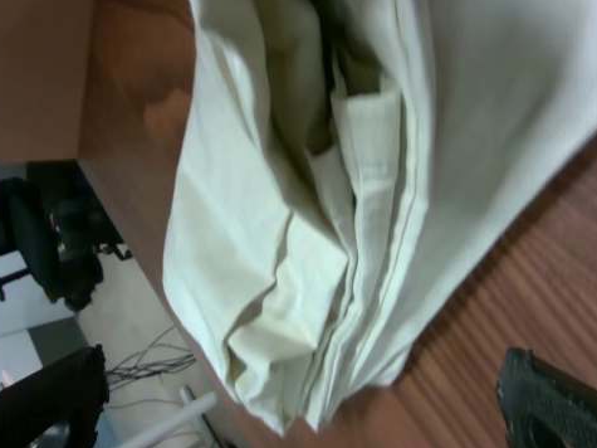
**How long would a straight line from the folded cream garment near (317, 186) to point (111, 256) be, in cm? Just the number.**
267.1

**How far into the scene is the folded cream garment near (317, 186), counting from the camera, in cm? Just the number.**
13.1

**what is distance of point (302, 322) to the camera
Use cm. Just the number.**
18.3

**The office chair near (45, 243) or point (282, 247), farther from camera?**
office chair near (45, 243)

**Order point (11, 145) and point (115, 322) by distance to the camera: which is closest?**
point (11, 145)

